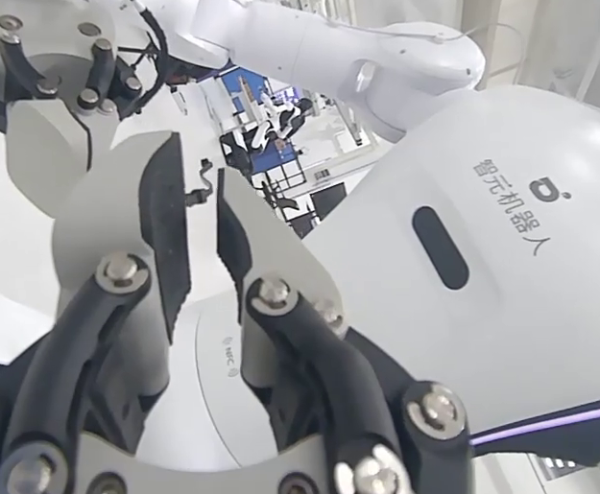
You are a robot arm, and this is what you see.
Query: How much distance lies between pixel (301, 348) and pixel (376, 251), point to point?
Options: 33 centimeters | 70 centimeters
Result: 33 centimeters
Query: which is nearer, pixel (516, 437) or pixel (315, 373)
Options: pixel (315, 373) | pixel (516, 437)
Result: pixel (315, 373)
Query: closer one? pixel (398, 299) / pixel (329, 353)
Options: pixel (398, 299) | pixel (329, 353)
Result: pixel (329, 353)
Query: Tell me how far into the scene pixel (376, 251) sits, measured from the camera.
Options: 81 centimeters | 158 centimeters | 21 centimeters | 41 centimeters
Result: 41 centimeters
Query: I need to know: is pixel (301, 348) over 13 centimeters from the camera?
Options: Yes | No
Result: No
Query: how far between pixel (516, 437) and pixel (204, 485)
Options: 36 centimeters | 9 centimeters | 18 centimeters
Result: 36 centimeters
Query: Kindly provide the distance between pixel (315, 373) and pixel (398, 299).
Options: 8 centimeters | 4 centimeters | 16 centimeters | 32 centimeters
Result: 32 centimeters
Query: Can you tell if pixel (204, 485) is more than 10 centimeters away from the camera?
Options: No | Yes
Result: No
